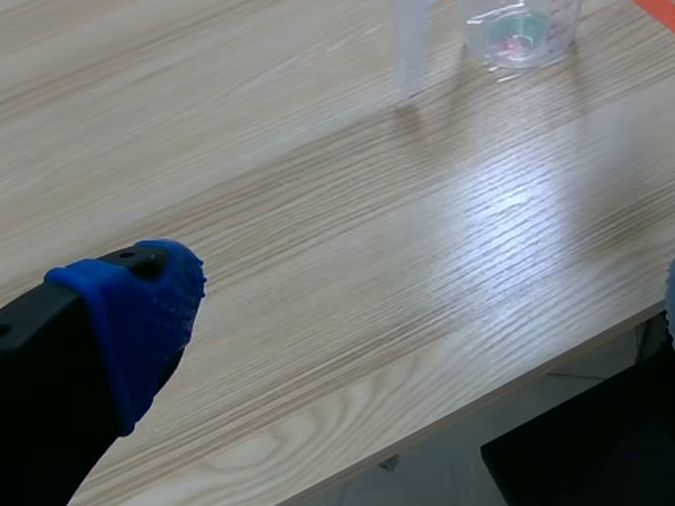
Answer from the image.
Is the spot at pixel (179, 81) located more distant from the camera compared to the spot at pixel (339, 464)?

Yes.

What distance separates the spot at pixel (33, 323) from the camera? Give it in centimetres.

7.9cm.

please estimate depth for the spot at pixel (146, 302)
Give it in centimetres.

9.6cm.

